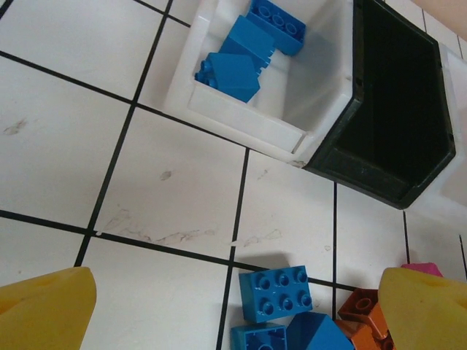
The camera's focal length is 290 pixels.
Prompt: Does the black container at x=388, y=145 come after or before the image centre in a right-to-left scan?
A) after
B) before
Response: B

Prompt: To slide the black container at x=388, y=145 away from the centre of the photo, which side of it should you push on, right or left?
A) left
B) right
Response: A

